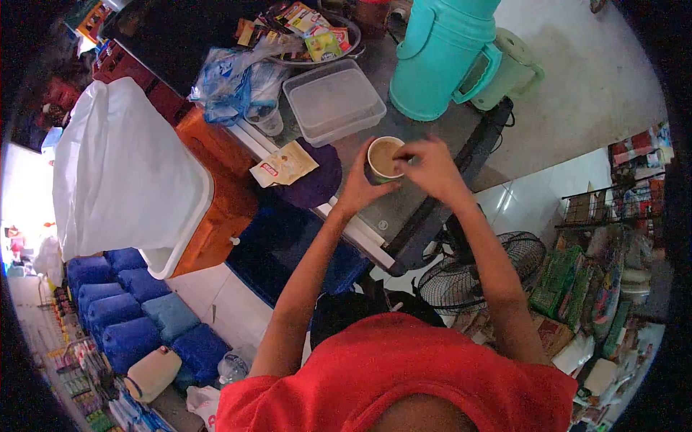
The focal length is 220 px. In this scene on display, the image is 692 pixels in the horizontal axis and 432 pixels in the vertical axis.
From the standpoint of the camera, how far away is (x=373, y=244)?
45.0 centimetres

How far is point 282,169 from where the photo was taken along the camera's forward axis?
1.453 feet

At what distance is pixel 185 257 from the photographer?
19.36 inches

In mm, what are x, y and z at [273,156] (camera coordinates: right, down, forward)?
(-148, -123, 446)

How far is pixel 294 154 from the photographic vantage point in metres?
0.458

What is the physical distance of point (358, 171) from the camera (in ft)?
1.308

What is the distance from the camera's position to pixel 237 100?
0.444m

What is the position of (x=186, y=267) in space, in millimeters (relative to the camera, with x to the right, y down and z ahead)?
(-463, 157, 519)

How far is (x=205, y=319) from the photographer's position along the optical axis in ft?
4.291

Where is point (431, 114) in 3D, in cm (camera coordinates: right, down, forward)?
(21.7, -24.5, 47.5)

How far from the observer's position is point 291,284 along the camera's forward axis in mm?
354

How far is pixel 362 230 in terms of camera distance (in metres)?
0.458
